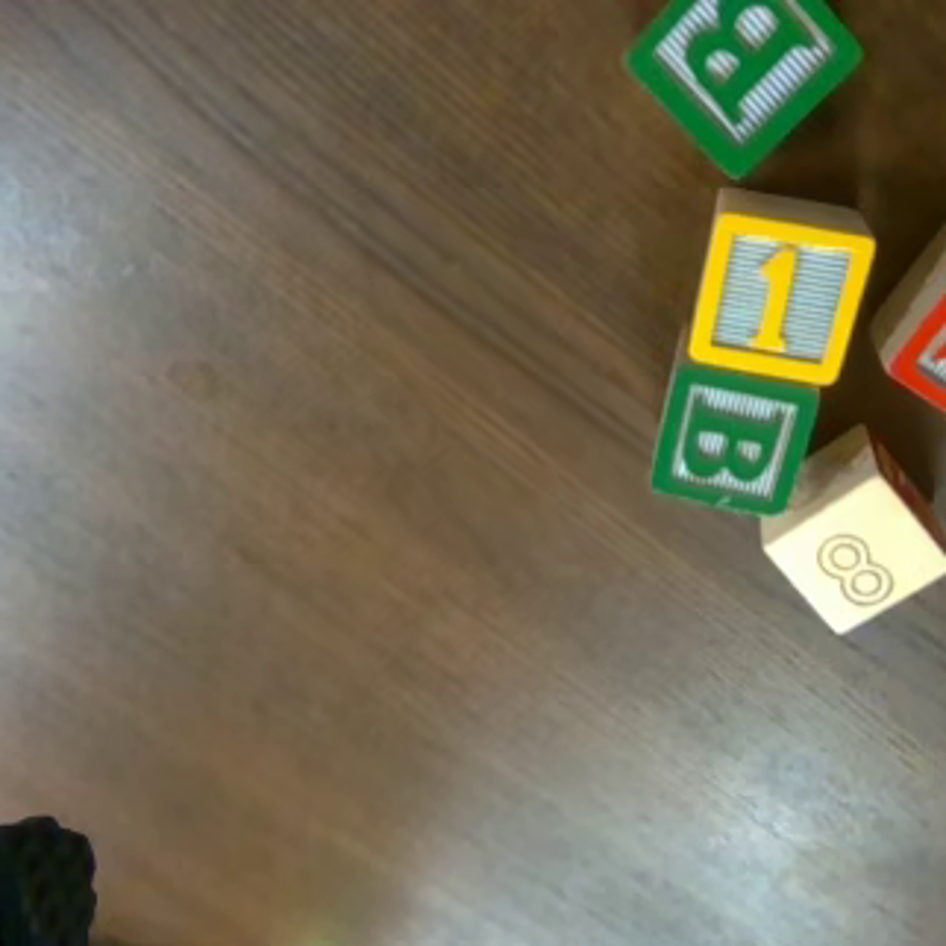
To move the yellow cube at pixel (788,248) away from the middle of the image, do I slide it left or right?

right

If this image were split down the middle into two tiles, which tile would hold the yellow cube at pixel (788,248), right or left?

right

